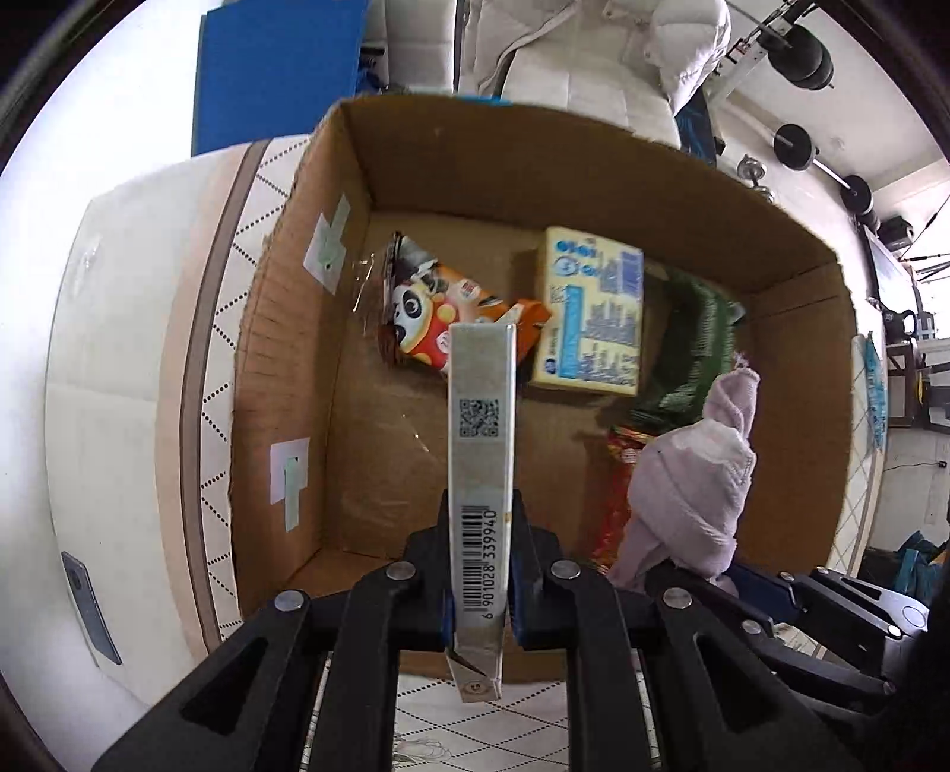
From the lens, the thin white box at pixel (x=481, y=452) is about 7.1 cm away.
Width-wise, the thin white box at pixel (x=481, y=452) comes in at 1.3 cm.
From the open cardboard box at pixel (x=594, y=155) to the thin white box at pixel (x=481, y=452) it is 16.5 cm.
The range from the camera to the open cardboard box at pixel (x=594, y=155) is 14.6 cm.
